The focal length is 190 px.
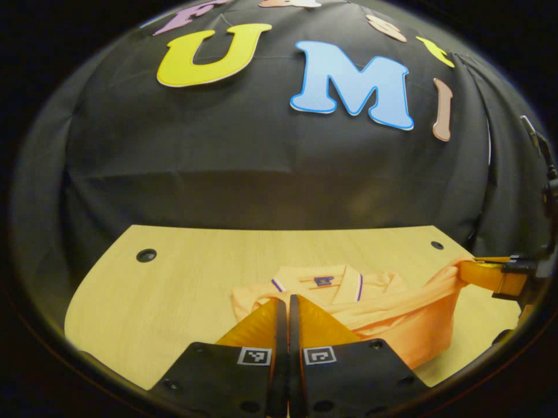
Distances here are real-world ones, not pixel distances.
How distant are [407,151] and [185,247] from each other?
739 millimetres

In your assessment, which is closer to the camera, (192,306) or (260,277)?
(192,306)

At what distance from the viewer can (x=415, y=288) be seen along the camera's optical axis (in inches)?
12.00

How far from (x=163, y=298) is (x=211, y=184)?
0.349 m

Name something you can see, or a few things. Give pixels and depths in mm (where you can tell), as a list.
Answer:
- orange shirt (379, 313)
- worktop (164, 296): 268 mm

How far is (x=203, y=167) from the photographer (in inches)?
18.32

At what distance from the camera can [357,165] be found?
0.487m

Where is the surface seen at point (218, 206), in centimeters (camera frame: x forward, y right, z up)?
(51.1, -17.4, 0.7)

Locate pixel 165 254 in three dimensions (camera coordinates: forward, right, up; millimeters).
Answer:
(388, -282, -126)

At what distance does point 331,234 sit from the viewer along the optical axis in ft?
1.760

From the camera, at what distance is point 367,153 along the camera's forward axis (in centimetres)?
47.3

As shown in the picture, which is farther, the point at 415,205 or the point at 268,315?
the point at 415,205

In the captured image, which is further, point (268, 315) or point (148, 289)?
point (148, 289)

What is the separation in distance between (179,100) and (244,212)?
0.431m

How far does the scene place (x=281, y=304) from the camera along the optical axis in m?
0.119

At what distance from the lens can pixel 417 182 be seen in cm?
52.6

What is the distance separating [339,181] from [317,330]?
18.71 inches

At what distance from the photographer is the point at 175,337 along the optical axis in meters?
0.191
